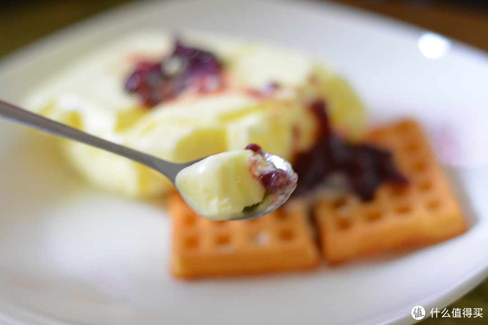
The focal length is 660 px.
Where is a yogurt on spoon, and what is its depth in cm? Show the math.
Pixel: (236, 184)
Opposite edges: (178, 190), (297, 178)
Size in the image = sqrt((297 - 178)^2 + (190 - 178)^2) = 120 px
True size: about 3.6 cm
Depth = focal length * true size / size in the image = 660 * 3.6 / 120 = 19.8 cm
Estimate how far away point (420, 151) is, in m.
0.27
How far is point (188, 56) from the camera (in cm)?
28.0
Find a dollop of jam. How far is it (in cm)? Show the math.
Pixel: (343, 161)
Opposite edges: (298, 153), (407, 182)
Size in the image = sqrt((407 - 298)^2 + (182 - 153)^2) = 113 px
True size: about 4.4 cm
Depth = focal length * true size / size in the image = 660 * 4.4 / 113 = 25.7 cm
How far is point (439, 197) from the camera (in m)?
0.24
